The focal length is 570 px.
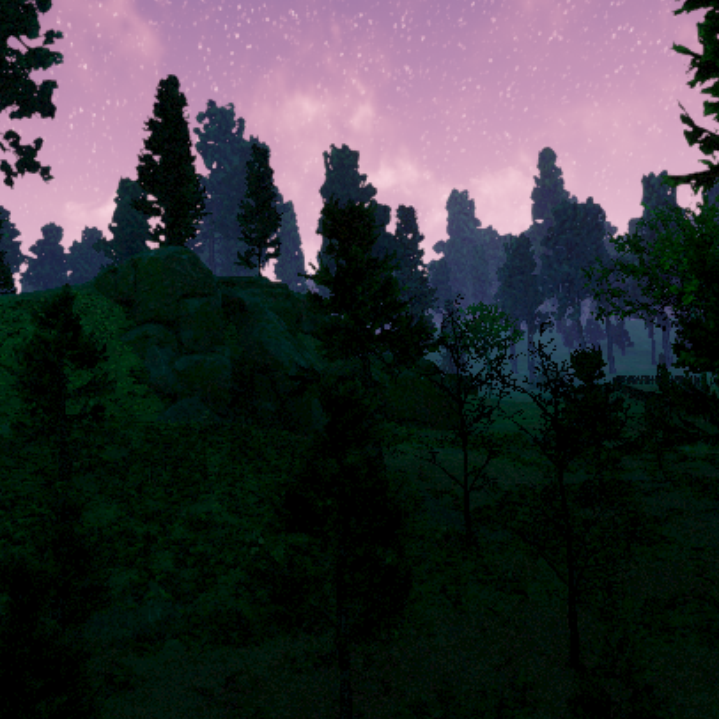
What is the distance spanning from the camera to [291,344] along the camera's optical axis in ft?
119

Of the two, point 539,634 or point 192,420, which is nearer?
point 539,634

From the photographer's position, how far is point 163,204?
2030 inches

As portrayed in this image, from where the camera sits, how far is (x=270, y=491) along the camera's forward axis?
20831mm

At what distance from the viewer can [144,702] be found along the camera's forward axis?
11388 mm

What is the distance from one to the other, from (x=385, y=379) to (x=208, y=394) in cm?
1216

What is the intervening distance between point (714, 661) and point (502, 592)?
5084 millimetres

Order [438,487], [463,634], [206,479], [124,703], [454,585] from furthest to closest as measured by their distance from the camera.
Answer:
[438,487] > [206,479] > [454,585] > [463,634] > [124,703]

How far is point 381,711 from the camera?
11.5 m

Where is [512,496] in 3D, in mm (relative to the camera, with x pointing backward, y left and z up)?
(-24522, -6521, -5688)

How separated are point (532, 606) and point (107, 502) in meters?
13.1

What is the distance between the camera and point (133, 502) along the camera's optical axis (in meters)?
18.8

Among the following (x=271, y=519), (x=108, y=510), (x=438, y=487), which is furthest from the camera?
(x=438, y=487)

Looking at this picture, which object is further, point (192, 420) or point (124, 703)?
point (192, 420)

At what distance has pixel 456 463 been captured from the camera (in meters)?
29.1

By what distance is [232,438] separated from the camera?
25554mm

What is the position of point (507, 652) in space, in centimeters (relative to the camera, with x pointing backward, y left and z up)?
(-1370, -342, -664)

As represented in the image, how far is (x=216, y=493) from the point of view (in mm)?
19795

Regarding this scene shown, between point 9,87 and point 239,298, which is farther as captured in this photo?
point 9,87

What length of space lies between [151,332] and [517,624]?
83.6ft

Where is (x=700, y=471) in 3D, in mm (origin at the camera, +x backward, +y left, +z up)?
(-27409, -16400, -5290)

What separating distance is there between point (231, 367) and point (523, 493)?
682 inches

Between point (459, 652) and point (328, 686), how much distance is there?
324 cm
